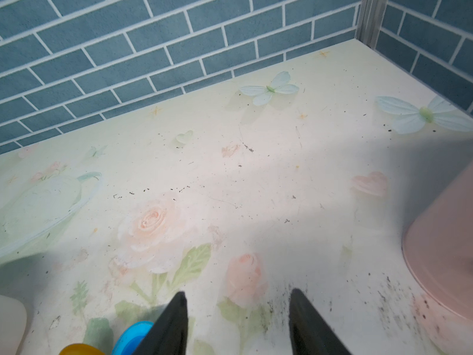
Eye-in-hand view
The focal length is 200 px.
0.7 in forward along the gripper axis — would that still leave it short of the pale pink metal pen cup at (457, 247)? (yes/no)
Yes.
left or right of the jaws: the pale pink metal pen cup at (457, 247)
Right.
